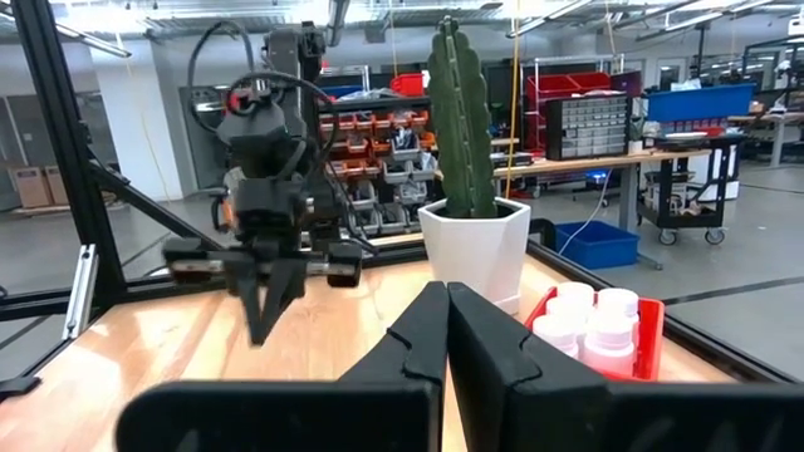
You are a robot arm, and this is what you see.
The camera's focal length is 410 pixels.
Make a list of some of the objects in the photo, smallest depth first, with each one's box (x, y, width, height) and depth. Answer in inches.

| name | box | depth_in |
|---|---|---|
| white plastic bottle | [583, 313, 51, 62] | 13.8 |
| white plastic bottle | [597, 288, 42, 59] | 15.3 |
| red tray | [525, 288, 140, 94] | 16.2 |
| white plastic bottle | [557, 281, 37, 25] | 16.3 |
| green cactus | [428, 16, 68, 202] | 18.5 |
| white plant pot | [418, 197, 112, 118] | 19.1 |
| wooden workbench | [0, 257, 731, 195] | 20.4 |
| gray storage bin | [391, 136, 30, 26] | 92.7 |
| gray storage bin | [383, 161, 29, 24] | 95.7 |
| wooden workbench | [494, 149, 217, 29] | 98.4 |
| blue plastic bin | [647, 84, 107, 38] | 103.9 |
| blue plastic bin | [557, 221, 82, 49] | 105.9 |
| black utility cart | [637, 136, 107, 110] | 118.3 |
| cardboard box | [13, 167, 40, 41] | 182.2 |

